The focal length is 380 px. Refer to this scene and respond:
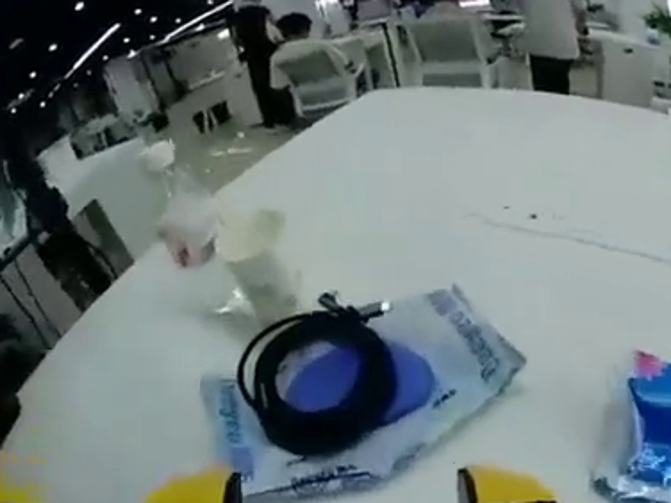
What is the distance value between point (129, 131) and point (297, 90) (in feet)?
11.795

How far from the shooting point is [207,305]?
1.261 feet

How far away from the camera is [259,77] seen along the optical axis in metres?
3.326

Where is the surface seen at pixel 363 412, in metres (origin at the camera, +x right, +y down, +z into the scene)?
(0.017, 0.101, 0.221)

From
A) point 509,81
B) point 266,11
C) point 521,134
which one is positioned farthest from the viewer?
point 266,11

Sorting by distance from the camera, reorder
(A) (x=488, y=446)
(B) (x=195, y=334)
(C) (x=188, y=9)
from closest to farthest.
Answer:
(A) (x=488, y=446)
(B) (x=195, y=334)
(C) (x=188, y=9)

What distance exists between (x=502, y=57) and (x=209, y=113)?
12.599 feet

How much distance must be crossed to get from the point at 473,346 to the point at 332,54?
2476mm

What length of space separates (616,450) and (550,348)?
0.309 ft

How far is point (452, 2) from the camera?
76.24 inches

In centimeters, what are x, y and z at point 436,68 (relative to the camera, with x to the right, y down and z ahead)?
(59.9, -115.4, 208.5)

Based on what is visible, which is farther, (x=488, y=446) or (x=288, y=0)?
(x=288, y=0)

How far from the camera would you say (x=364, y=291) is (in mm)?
337

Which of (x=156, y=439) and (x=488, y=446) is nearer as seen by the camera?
(x=488, y=446)

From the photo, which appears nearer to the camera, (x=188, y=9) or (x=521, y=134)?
(x=521, y=134)

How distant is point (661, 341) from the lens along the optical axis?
20.5 cm

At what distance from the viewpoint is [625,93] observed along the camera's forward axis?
1.927 metres

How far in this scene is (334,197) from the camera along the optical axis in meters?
0.504

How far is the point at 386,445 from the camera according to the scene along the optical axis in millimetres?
206

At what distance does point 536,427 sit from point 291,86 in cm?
276.1

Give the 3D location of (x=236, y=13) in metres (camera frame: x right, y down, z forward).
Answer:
(-0.909, -2.257, 2.918)

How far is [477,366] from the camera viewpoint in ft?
0.752

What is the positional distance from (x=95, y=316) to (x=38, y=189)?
360 mm
